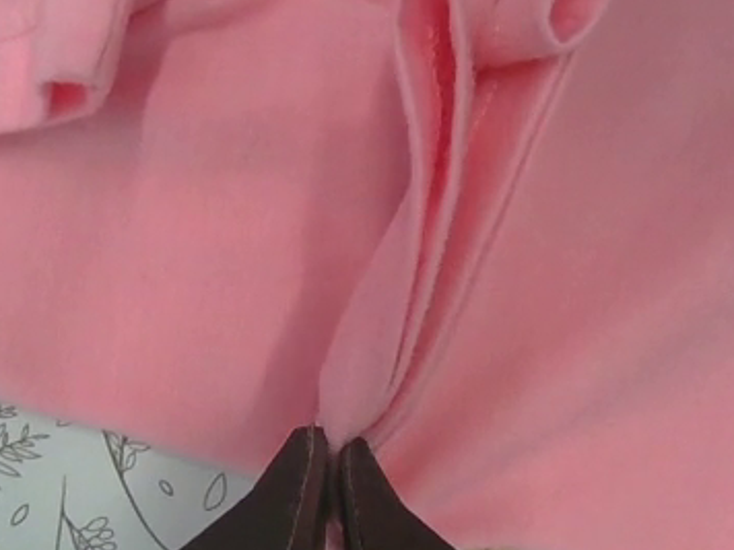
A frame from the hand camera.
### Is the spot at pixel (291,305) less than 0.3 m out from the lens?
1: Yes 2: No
1: Yes

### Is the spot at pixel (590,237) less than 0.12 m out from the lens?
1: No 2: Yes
1: No

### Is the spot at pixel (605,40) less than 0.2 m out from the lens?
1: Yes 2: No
1: Yes

